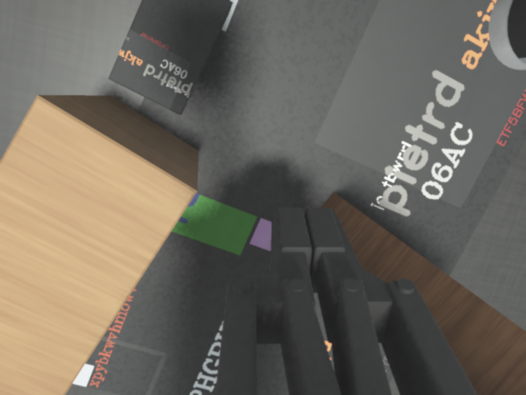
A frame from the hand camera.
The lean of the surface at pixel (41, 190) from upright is 90 deg.
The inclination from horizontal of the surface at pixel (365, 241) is 90 deg.
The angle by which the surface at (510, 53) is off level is 90 deg.
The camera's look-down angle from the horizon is 73 deg.
